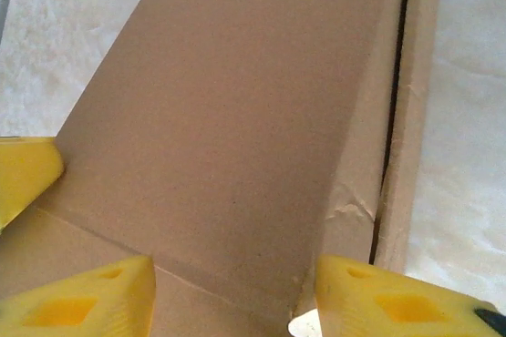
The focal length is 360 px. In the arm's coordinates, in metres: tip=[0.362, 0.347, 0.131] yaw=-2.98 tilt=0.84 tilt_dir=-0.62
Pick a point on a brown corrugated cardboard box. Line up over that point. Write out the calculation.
Brown corrugated cardboard box: at (239, 140)
Spot straight below the gripper: (251, 267)
Offset right in the picture ≈ -0.015 m
Offset up in the picture ≈ 0.038 m
Picture right, in the arm's axes = (cos(yaw), sin(yaw)) = (cos(-2.98), sin(-2.98)) = (-0.987, -0.161)
Picture up, in the arm's axes = (-sin(yaw), cos(yaw)) = (0.161, -0.987)
Move = offset right · picture right + offset up · picture up = -0.015 · (-0.987, -0.161) + 0.038 · (0.161, -0.987) = (0.021, -0.035) m
Target = tip + move = (0.362, 0.347) + (0.021, -0.035) = (0.383, 0.312) m
Distance to move = √(0.021² + (-0.035)²) = 0.041 m
Lined up already (within 0.02 m)? 0.041 ≥ 0.02, so no
